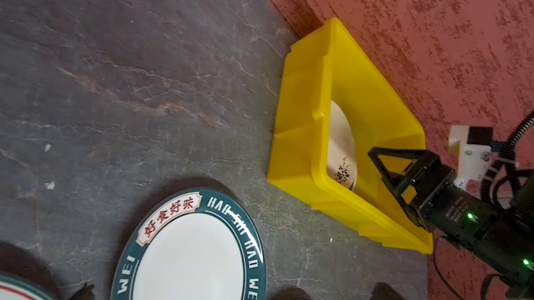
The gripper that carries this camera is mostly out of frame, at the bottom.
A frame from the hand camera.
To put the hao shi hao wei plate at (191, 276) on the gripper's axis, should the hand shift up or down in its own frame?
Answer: Down.
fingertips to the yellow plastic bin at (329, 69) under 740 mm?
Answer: Yes.
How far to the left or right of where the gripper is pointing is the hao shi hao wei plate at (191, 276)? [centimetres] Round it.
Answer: 4 cm to the left.
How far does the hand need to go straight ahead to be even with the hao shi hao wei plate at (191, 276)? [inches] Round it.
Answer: 5 in.
